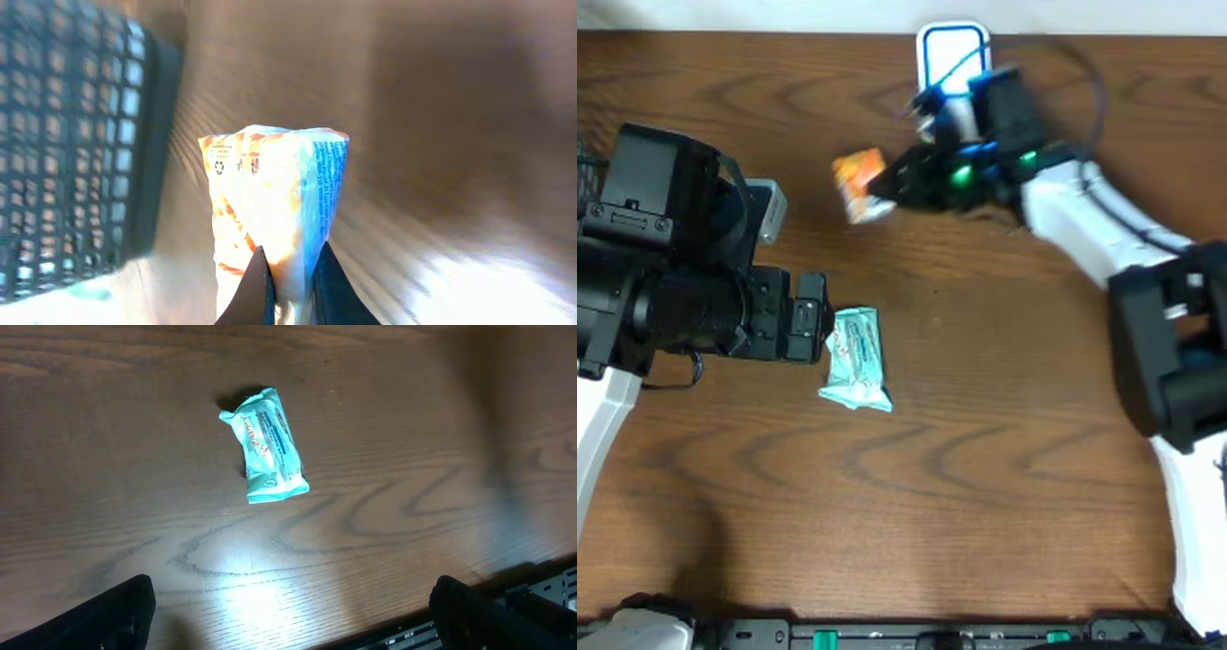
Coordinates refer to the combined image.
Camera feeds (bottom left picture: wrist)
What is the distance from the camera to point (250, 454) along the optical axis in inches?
12.19

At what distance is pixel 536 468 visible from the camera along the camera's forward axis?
46.4 cm

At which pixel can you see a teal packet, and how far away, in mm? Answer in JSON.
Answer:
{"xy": [264, 446], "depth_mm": 304}

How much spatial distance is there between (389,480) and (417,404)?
4.30 inches

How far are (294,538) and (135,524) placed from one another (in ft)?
0.603

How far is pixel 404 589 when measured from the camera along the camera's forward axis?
422mm

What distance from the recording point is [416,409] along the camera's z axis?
395 millimetres

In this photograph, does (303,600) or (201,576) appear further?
(303,600)

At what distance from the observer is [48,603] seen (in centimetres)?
30.5

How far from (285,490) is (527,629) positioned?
0.889 ft

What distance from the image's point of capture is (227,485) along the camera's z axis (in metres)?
0.340

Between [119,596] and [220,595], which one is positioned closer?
[119,596]

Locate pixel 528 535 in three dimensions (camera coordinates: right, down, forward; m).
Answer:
(0.389, 0.078, 0.475)

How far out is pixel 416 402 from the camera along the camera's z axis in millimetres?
394

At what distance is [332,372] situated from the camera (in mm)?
358

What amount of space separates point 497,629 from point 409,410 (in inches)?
14.61

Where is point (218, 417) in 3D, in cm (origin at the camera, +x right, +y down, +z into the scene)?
(-8.2, -8.1, 32.9)

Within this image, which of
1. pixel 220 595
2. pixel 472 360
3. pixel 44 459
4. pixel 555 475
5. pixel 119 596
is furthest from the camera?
pixel 555 475
